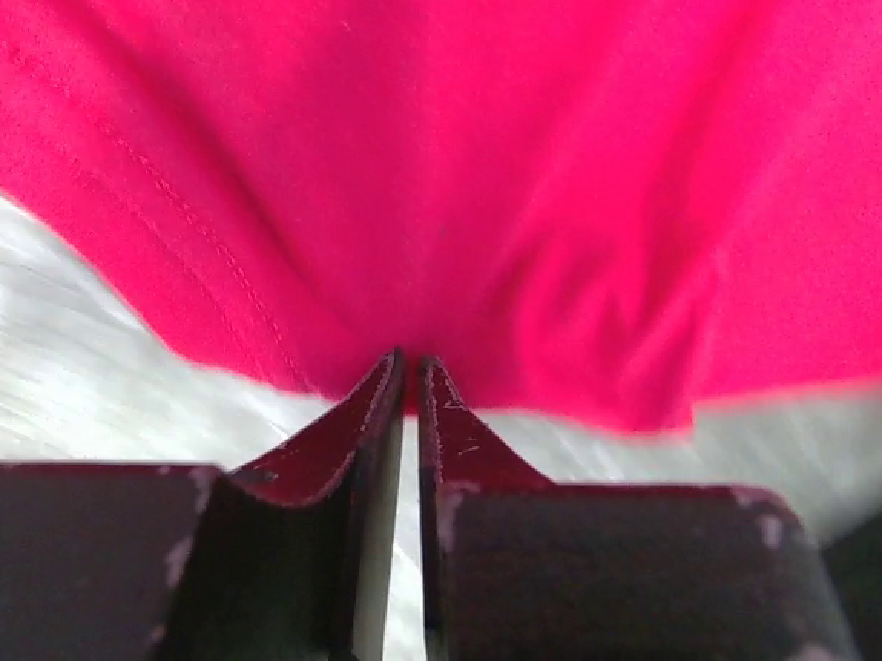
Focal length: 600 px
How far ahead along the tool axis is the pink fabric at (606, 166) from the TCP?
About 31 millimetres.
How far left or right of the fingertips is the pink fabric at (606, 166)?
45 millimetres right.
